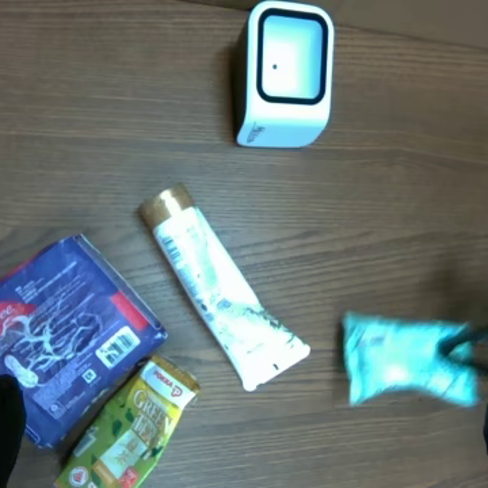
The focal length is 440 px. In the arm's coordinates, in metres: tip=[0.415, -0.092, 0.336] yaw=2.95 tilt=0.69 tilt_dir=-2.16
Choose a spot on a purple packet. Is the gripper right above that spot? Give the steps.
Purple packet: pixel (60, 327)
Going straight down, the gripper lands at: (137, 340)
Gap right in the image ≈ -0.061 m
Gap up in the image ≈ 0.011 m
Image right, in the arm's axes = (cos(yaw), sin(yaw)) = (cos(2.95), sin(2.95)) = (-0.982, 0.190)
Image up, in the arm's axes = (-sin(yaw), cos(yaw)) = (-0.190, -0.982)
Move = gap right × image right + gap up × image up = -0.061 × (-0.982, 0.190) + 0.011 × (-0.190, -0.982) = (0.058, -0.022) m
Target = tip + move = (0.415, -0.092) + (0.058, -0.022) = (0.473, -0.114) m
Length of the move = √(0.058² + (-0.022)²) = 0.062 m
Lined up (within 0.02 m)? 0.062 ≥ 0.02, so no
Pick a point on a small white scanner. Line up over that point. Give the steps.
Small white scanner: pixel (282, 63)
Going straight down, the gripper lands at: (137, 340)
Gap right in the image ≈ 0.119 m
Gap up in the image ≈ 0.262 m
Image right, in the arm's axes = (cos(yaw), sin(yaw)) = (cos(2.95), sin(2.95)) = (-0.982, 0.190)
Image up, in the arm's axes = (-sin(yaw), cos(yaw)) = (-0.190, -0.982)
Move = gap right × image right + gap up × image up = 0.119 × (-0.982, 0.190) + 0.262 × (-0.190, -0.982) = (-0.167, -0.235) m
Target = tip + move = (0.415, -0.092) + (-0.167, -0.235) = (0.248, -0.327) m
Length of the move = √((-0.167)² + (-0.235)²) = 0.288 m
Already lined up (within 0.02 m)? 0.288 ≥ 0.02, so no
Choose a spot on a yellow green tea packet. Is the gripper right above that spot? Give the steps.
Yellow green tea packet: pixel (126, 438)
Going straight down, the gripper lands at: (137, 340)
Gap right in the image ≈ -0.004 m
Gap up in the image ≈ -0.080 m
Image right, in the arm's axes = (cos(yaw), sin(yaw)) = (cos(2.95), sin(2.95)) = (-0.982, 0.190)
Image up, in the arm's axes = (-sin(yaw), cos(yaw)) = (-0.190, -0.982)
Move = gap right × image right + gap up × image up = -0.004 × (-0.982, 0.190) + (-0.080) × (-0.190, -0.982) = (0.019, 0.078) m
Target = tip + move = (0.415, -0.092) + (0.019, 0.078) = (0.434, -0.014) m
Length of the move = √(0.019² + 0.078²) = 0.080 m
Lined up (within 0.02 m)? 0.080 ≥ 0.02, so no
